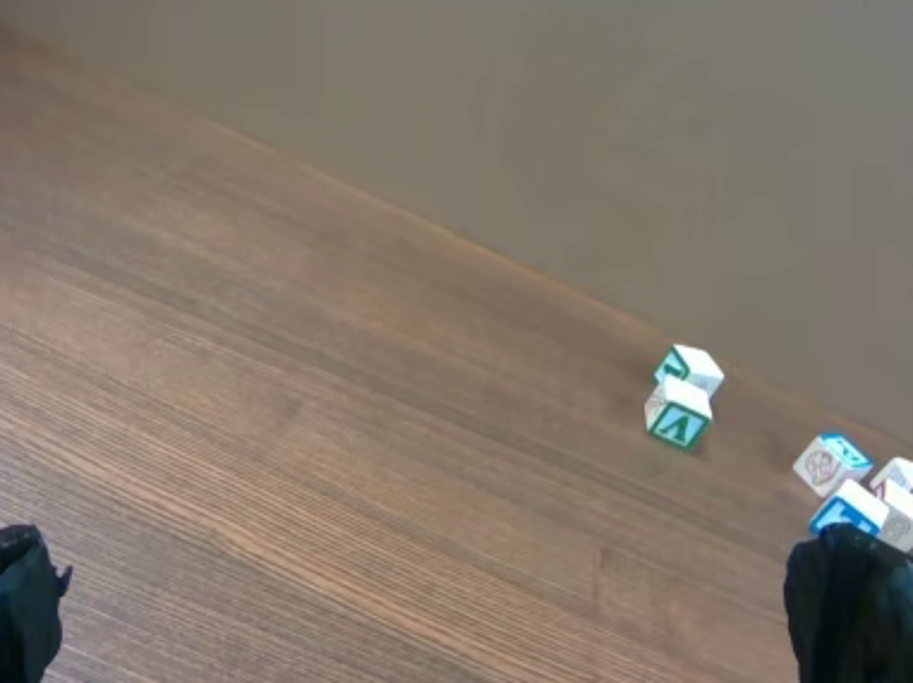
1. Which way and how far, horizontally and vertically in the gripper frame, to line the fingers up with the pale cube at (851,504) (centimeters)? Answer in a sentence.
Move 24.7 centimetres right and 24.2 centimetres down.
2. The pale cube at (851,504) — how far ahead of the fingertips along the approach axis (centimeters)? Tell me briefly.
Approx. 28.5 centimetres.
